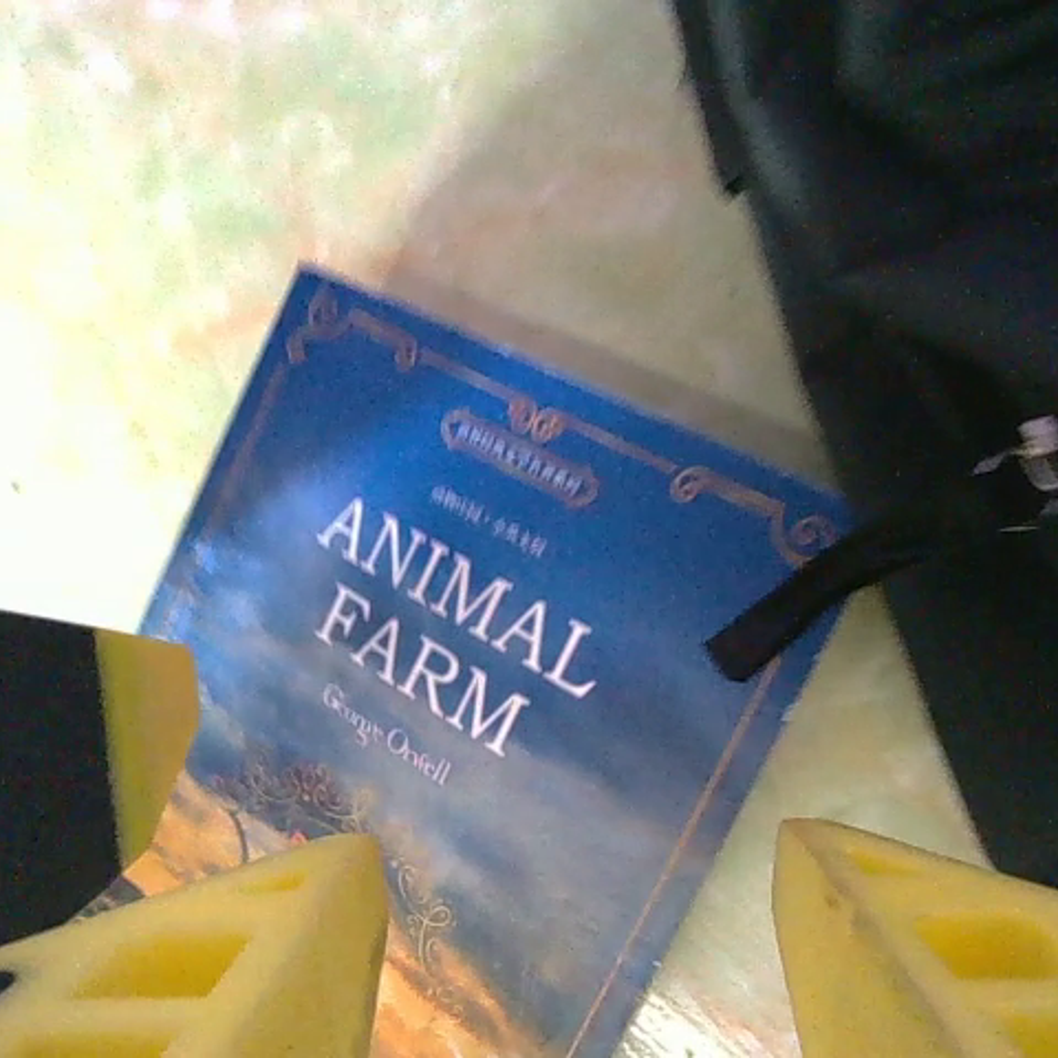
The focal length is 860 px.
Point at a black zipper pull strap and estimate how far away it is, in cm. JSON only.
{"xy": [1012, 490], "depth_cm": 12.2}
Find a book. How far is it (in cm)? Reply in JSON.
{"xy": [455, 571], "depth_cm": 18.5}
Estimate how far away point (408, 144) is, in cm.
21.7
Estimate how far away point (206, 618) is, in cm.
20.6
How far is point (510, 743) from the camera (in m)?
0.177
